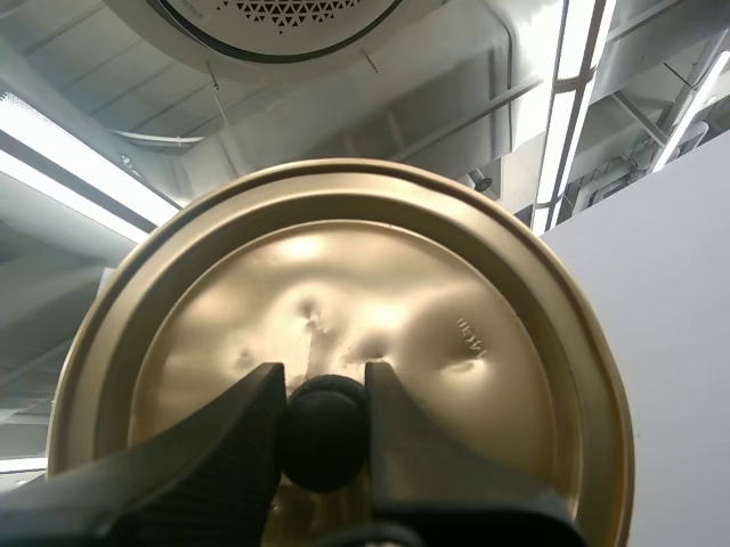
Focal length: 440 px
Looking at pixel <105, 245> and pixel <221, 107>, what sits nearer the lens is pixel <221, 107>.
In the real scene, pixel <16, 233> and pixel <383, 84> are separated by 135 centimetres, point to point.
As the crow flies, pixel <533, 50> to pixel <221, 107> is 113 centimetres.
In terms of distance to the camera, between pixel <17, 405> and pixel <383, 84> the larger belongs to pixel <17, 405>.
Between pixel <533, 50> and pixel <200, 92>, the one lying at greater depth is pixel <533, 50>.
